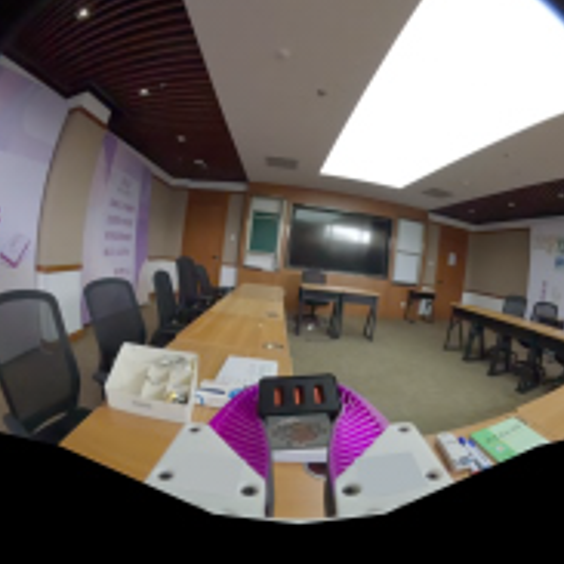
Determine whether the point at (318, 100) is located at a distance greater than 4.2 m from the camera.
nope
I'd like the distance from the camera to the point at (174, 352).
0.65 m
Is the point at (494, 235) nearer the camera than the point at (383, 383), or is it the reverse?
the point at (383, 383)
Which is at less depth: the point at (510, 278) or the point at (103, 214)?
the point at (103, 214)
